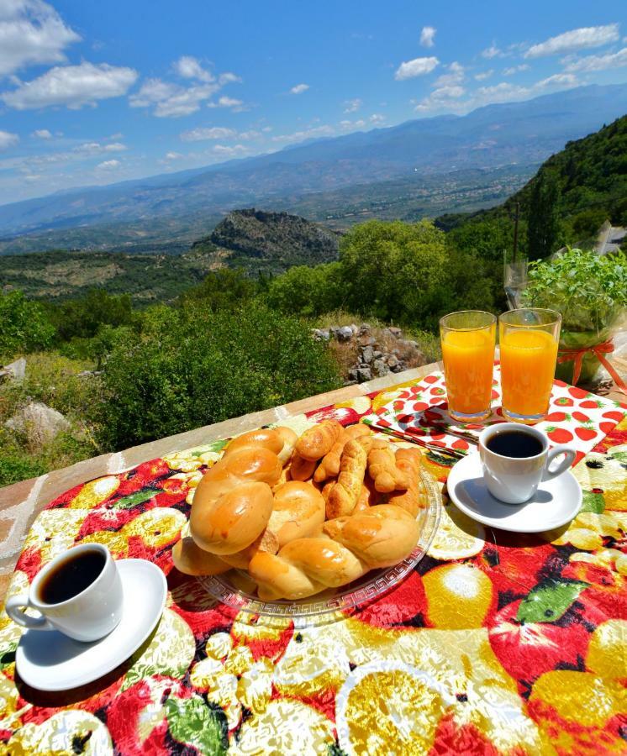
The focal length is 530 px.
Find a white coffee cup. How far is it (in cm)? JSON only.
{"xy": [76, 608], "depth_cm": 41.7}
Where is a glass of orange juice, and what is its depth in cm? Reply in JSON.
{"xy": [528, 361], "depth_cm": 68.3}
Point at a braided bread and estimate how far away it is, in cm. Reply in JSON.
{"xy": [335, 554], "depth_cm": 43.1}
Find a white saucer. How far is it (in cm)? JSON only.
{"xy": [102, 653], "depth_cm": 43.4}
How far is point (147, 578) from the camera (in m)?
0.493
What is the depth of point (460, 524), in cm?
54.5
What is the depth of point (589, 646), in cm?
41.1
